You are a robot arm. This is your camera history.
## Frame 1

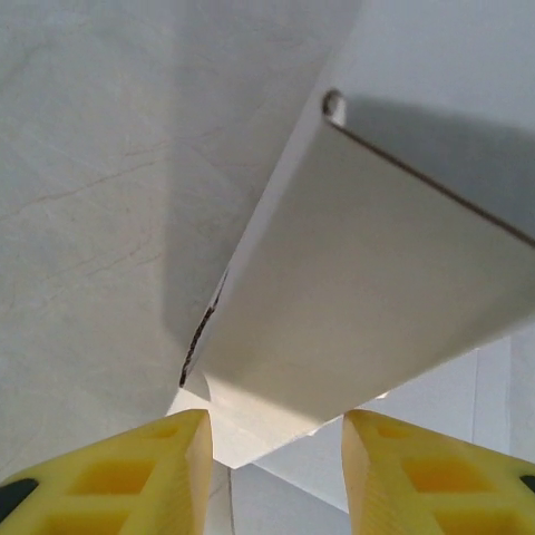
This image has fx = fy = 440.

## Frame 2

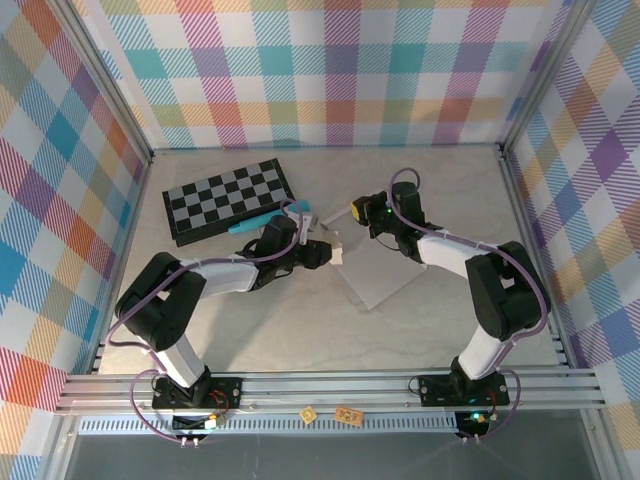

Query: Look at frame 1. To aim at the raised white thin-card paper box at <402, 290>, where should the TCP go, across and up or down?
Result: Right 0.016m and up 0.046m.
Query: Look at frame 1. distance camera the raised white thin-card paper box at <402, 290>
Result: Roughly 0.055m.
